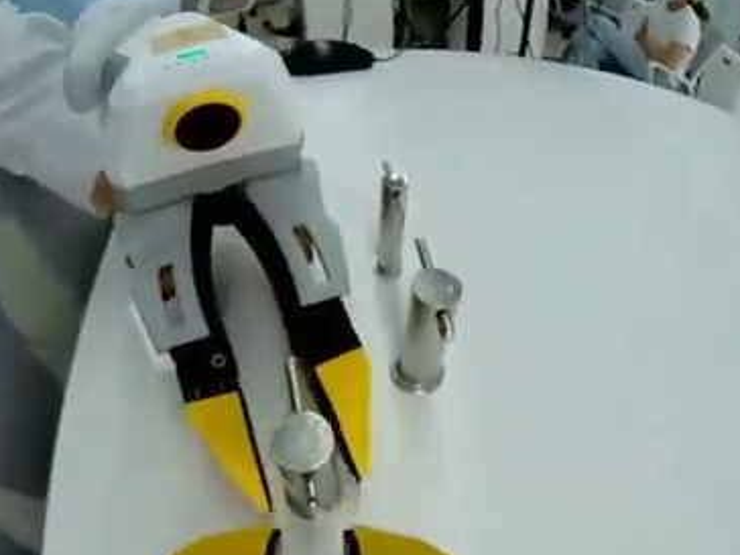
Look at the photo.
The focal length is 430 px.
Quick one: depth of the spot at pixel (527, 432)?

190 millimeters.

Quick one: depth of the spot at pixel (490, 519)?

161 millimeters.

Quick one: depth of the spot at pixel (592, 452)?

182 millimeters.

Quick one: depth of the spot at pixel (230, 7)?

2209 millimeters.

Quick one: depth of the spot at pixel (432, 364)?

188 millimeters.

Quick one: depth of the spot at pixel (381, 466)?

176 millimeters.

